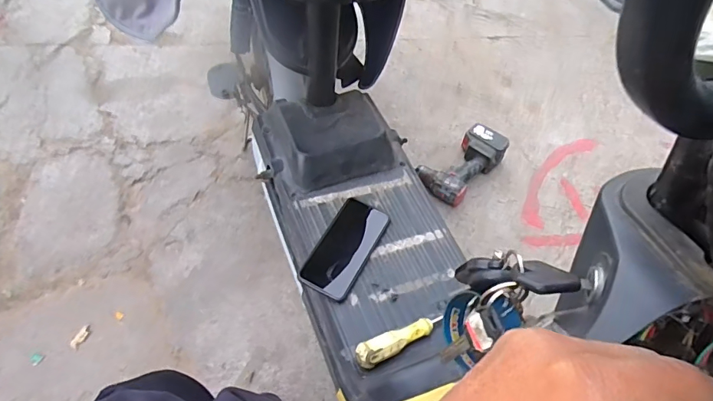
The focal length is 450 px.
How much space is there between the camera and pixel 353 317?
0.620 metres

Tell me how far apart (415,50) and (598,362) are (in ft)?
4.752

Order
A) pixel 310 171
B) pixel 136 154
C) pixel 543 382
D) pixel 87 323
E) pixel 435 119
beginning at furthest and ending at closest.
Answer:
1. pixel 435 119
2. pixel 136 154
3. pixel 87 323
4. pixel 310 171
5. pixel 543 382

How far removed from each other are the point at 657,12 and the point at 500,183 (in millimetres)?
1115

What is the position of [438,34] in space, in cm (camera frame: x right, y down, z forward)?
(28.5, -57.6, 155.1)

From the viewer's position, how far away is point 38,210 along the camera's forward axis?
1030 millimetres

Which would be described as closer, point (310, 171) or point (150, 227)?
point (310, 171)

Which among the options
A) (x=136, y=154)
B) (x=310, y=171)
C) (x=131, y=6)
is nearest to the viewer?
(x=131, y=6)

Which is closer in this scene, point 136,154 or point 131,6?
point 131,6

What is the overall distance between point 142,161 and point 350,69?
1.882ft

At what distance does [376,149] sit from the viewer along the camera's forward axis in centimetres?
75.3

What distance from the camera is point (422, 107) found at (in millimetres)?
1332

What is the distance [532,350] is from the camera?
0.536 ft

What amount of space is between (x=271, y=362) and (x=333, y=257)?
36.2cm

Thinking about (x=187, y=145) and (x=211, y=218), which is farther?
(x=187, y=145)

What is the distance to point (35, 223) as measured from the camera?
1010 mm

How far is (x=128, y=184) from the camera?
1091mm

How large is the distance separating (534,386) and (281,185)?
630 mm

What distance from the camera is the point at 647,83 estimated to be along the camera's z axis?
140mm

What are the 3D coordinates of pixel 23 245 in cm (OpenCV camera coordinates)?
(-71.7, 9.7, 96.8)

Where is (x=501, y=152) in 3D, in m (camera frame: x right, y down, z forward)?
(0.378, -0.125, 1.176)

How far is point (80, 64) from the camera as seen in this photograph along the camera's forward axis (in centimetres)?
131.7

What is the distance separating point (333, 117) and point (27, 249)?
0.745 meters
